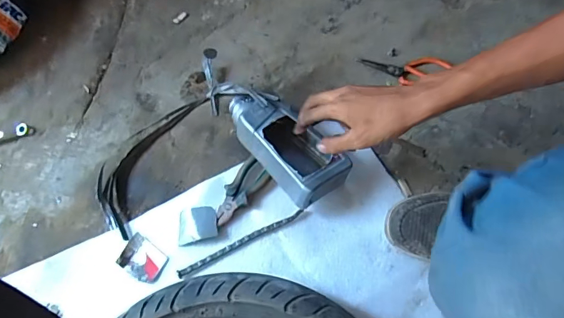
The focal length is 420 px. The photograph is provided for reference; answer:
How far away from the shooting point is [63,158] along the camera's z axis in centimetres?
72.8

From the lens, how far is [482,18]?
2.590 ft

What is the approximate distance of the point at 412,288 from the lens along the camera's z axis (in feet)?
1.972

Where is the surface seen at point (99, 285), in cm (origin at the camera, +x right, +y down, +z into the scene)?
(-27.4, 18.9, 62.5)

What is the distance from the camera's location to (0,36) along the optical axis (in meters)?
0.760

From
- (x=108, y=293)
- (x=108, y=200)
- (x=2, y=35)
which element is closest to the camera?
(x=108, y=293)

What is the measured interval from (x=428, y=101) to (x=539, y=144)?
0.352 meters

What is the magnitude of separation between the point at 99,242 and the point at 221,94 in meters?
0.321

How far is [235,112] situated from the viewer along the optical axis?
68.7 cm

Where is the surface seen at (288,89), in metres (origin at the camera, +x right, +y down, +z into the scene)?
(0.012, -0.127, 0.758)

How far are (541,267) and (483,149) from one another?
21.56 inches

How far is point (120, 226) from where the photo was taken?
0.671m

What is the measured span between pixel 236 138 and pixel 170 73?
191 millimetres

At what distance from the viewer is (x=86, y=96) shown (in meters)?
0.769

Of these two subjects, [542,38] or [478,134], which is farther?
[478,134]

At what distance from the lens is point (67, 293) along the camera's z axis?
2.025 feet

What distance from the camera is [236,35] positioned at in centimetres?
81.2

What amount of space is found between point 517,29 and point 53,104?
86.9 cm

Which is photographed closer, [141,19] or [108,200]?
[108,200]

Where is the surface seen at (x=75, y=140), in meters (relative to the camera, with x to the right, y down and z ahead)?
(-0.367, -0.033, 0.739)

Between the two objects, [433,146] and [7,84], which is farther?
[7,84]

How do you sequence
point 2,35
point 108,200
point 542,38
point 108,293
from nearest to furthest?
point 542,38
point 108,293
point 108,200
point 2,35

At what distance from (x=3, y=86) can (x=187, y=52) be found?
35.1 cm
